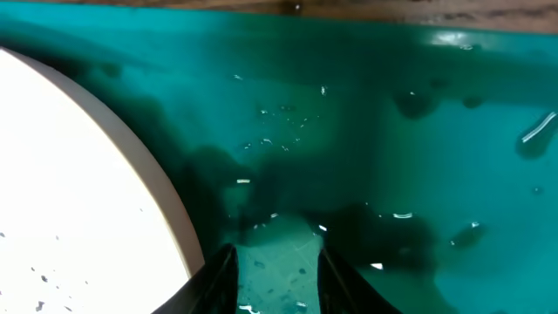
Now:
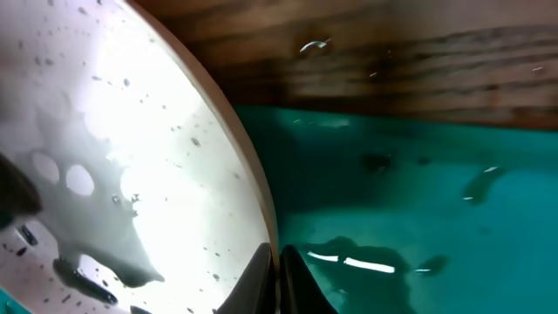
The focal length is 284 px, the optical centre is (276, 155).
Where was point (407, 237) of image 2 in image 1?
[442, 200]
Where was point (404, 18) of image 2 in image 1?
out of view
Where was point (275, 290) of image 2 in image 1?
on the gripper
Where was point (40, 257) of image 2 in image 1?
out of view
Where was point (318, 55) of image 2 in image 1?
out of view
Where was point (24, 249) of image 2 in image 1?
out of view
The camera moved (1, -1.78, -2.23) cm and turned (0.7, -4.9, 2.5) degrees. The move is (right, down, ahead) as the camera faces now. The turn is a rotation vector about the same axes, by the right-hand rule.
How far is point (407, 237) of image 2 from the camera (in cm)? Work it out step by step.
In image 1: (442, 200)
Lens distortion: small
With the camera's turn undone = (442, 200) rotated by (-0.7, 4.9, -2.5) degrees = (479, 198)
Shift in x = 479 − 407 = 72 px
Pixels from centre = 479 − 276 = 203 px
Depth = (focal length × move right − pixels from centre × move ahead) / shift = (284 × 1 − 203 × (-2.23)) / 72 = (284 − (-452.69)) / 72 = 736.69 / 72 = 10.2 cm
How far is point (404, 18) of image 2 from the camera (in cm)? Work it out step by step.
In image 1: out of view, so can't triangulate
Depth by eye ≈ 8.5 cm
